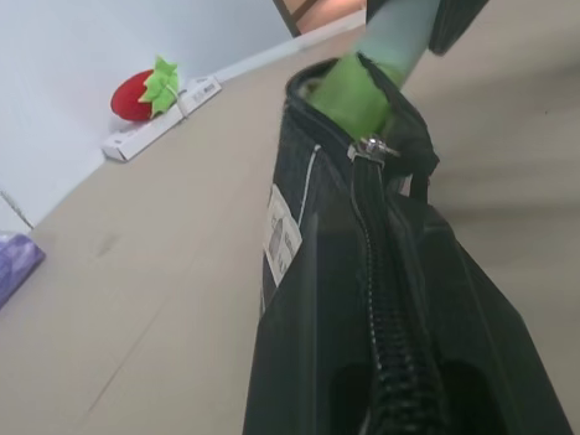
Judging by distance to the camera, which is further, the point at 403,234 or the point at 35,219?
the point at 35,219

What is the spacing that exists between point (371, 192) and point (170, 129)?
67.8 cm

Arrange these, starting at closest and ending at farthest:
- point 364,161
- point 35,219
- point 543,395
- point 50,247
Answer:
1. point 543,395
2. point 364,161
3. point 50,247
4. point 35,219

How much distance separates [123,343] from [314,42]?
0.54 meters

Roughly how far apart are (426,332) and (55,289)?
461mm

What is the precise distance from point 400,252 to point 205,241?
1.031 ft

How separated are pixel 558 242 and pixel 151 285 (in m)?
0.27

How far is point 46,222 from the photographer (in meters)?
0.66

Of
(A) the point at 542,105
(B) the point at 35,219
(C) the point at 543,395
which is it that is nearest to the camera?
(C) the point at 543,395

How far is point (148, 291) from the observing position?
0.36 meters

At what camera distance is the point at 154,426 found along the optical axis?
24.5 centimetres

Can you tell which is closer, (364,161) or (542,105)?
(364,161)

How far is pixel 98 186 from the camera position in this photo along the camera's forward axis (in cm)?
67.3

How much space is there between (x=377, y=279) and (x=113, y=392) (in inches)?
10.31

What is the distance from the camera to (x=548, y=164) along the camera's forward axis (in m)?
0.24

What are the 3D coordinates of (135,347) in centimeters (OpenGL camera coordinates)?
(-9.4, -8.0, -31.1)

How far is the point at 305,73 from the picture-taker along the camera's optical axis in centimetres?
16.5

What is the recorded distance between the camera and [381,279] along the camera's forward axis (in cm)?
6.7

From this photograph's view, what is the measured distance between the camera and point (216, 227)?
384mm

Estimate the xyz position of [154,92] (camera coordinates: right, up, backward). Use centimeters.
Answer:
(-19.1, 17.8, -69.5)

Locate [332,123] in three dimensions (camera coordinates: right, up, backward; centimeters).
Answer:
(1.0, 2.3, -11.8)

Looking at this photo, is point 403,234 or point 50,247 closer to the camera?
point 403,234

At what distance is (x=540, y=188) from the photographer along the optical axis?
0.743 ft
